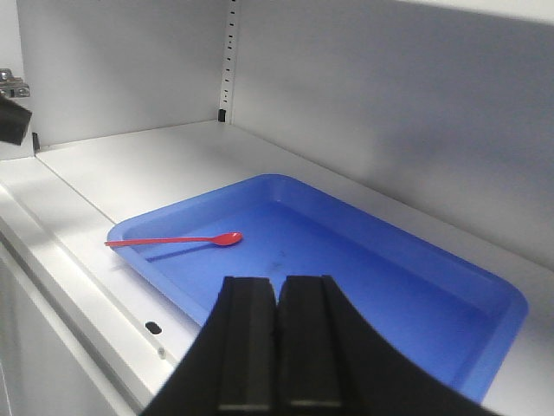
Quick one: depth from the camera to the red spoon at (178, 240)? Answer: The distance between the lens and the red spoon at (178, 240) is 0.422 m.
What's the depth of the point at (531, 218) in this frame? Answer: In camera coordinates, the point at (531, 218) has a depth of 0.517 m.
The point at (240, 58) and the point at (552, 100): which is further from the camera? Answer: Of the point at (240, 58) and the point at (552, 100), the one farther from the camera is the point at (240, 58).
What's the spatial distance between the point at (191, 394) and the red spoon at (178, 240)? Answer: The estimated distance from the red spoon at (178, 240) to the point at (191, 394) is 0.362 m.
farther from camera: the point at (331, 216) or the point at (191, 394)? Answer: In this photo, of the point at (331, 216) and the point at (191, 394), the more distant one is the point at (331, 216).
